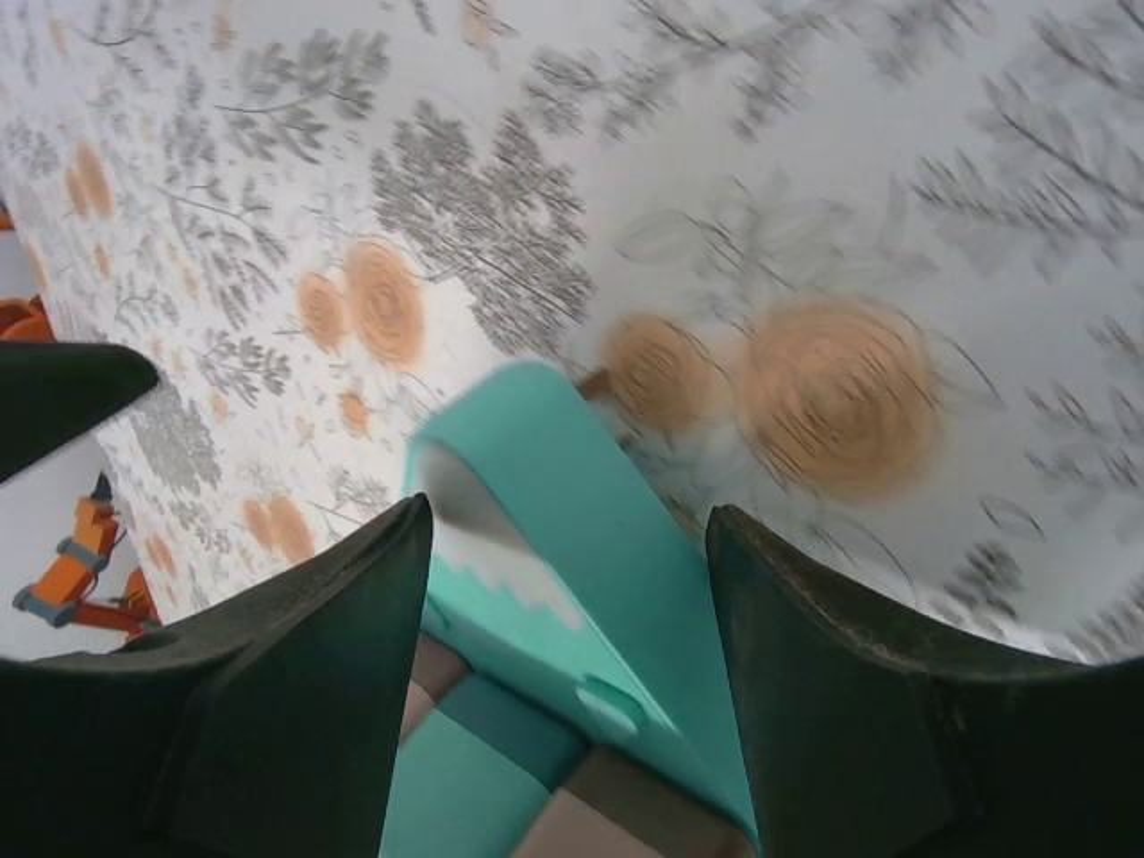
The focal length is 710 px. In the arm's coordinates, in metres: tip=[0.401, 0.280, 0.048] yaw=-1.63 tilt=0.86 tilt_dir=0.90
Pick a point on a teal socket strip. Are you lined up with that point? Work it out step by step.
Teal socket strip: at (608, 519)
Spot straight below the gripper: (567, 516)
Error right in the picture ~ 0.011 m
Error up in the picture ~ 0.004 m
Picture right, in the arm's axes = (cos(yaw), sin(yaw)) = (cos(-1.63), sin(-1.63)) = (-0.059, -0.998)
Picture up, in the arm's axes = (-sin(yaw), cos(yaw)) = (0.998, -0.059)
Move = error right * picture right + error up * picture up = 0.011 * (-0.059, -0.998) + 0.004 * (0.998, -0.059) = (0.003, -0.011) m
Goal = tip + move = (0.401, 0.280) + (0.003, -0.011) = (0.404, 0.269) m
Distance to move = sqrt(0.003**2 + (-0.011)**2) = 0.011 m
Lined up (within 0.02 m)? 0.011 < 0.02, so yes
